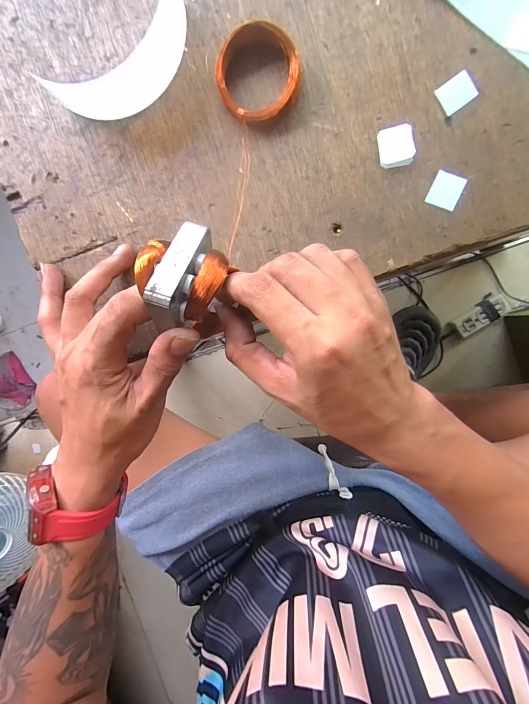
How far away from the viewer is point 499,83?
0.206 meters

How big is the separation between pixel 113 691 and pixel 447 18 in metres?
1.320

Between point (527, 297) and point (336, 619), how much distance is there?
73.5cm

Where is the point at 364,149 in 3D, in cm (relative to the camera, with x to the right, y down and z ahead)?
(6.8, -13.9, 21.7)

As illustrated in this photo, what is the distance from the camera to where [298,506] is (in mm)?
363

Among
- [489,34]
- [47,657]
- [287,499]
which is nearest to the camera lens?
[489,34]

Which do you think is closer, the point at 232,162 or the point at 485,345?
the point at 232,162

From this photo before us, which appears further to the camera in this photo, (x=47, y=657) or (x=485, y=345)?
(x=485, y=345)

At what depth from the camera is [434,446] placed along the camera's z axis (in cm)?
19.7

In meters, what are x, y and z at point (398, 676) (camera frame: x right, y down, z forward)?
(0.083, 0.200, 0.194)

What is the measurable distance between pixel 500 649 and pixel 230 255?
319 millimetres

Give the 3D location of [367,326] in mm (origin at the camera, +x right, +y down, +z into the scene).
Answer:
(51, -13, 158)

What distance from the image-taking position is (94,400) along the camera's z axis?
194 mm

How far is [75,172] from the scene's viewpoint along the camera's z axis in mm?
234

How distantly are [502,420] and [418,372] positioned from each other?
0.228 meters

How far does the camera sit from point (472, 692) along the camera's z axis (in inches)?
6.86

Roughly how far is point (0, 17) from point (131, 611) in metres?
1.132

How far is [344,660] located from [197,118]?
1.251ft

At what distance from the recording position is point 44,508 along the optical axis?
0.692 feet

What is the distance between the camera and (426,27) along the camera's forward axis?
0.676 ft

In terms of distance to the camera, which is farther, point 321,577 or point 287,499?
point 287,499

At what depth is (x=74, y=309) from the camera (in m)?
0.210

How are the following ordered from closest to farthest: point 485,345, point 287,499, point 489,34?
point 489,34 < point 287,499 < point 485,345
